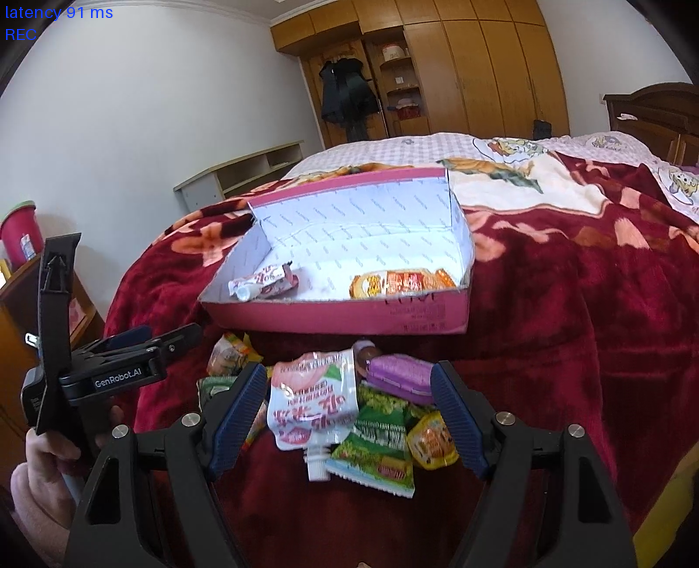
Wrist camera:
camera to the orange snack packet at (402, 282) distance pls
Roughly 239 mm.

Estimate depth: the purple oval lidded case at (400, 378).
Approximately 168 mm.

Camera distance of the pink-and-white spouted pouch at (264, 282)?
Close to 269 mm.

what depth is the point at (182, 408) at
Somewhere near 224 mm.

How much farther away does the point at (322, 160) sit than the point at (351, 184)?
Just about 751 mm.

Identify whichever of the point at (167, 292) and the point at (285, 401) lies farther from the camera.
The point at (167, 292) lies farther out.

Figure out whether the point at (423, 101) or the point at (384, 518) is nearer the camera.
Should be the point at (384, 518).

